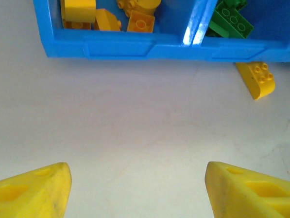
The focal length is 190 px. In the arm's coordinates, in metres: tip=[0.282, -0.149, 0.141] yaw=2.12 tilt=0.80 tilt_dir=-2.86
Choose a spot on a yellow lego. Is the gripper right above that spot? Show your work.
Yellow lego: pixel (257, 79)
Where the gripper would land: (107, 168)
Gap right in the picture: about 0.204 m
Gap up in the picture: about 0.114 m
Picture right, in the arm's axes = (cos(yaw), sin(yaw)) = (cos(2.12), sin(2.12)) = (-0.522, 0.853)
Picture up, in the arm's axes = (-sin(yaw), cos(yaw)) = (-0.853, -0.522)
Move = gap right * picture right + gap up * picture up = 0.204 * (-0.522, 0.853) + 0.114 * (-0.853, -0.522) = (-0.204, 0.115) m
New position = tip + move = (0.282, -0.149) + (-0.204, 0.115) = (0.078, -0.034) m
Length of the move = sqrt((-0.204)^2 + 0.115^2) = 0.234 m
Lined up (within 0.02 m)? 0.234 >= 0.02, so no
